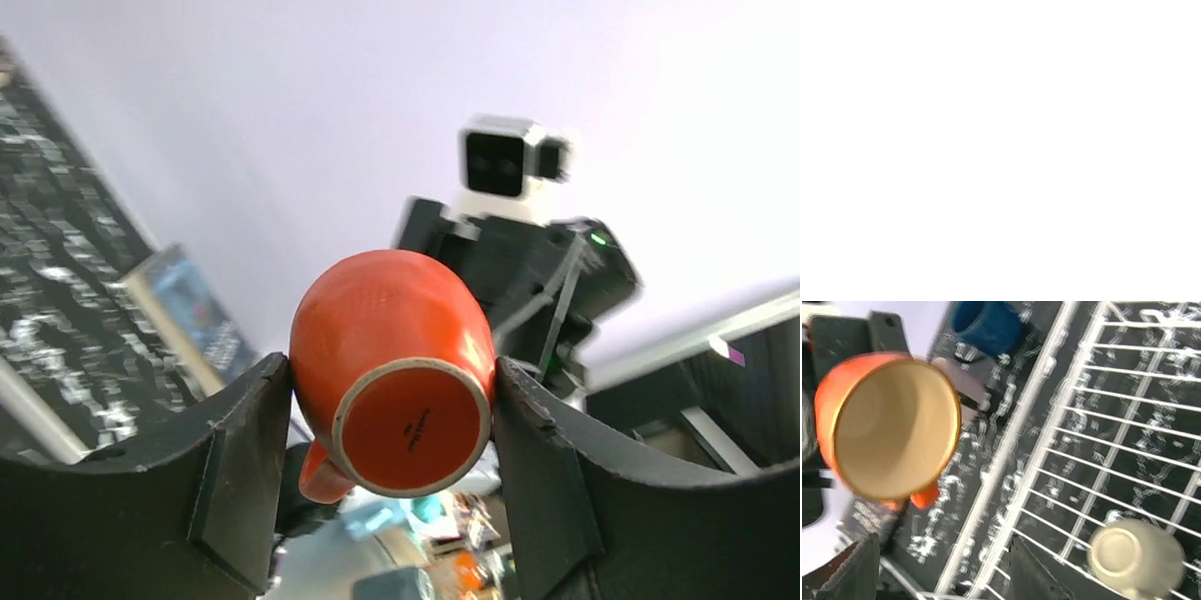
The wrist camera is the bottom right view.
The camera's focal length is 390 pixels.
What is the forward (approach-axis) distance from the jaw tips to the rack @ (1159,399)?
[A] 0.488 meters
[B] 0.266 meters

B

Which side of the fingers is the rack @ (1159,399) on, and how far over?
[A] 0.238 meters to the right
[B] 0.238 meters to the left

A

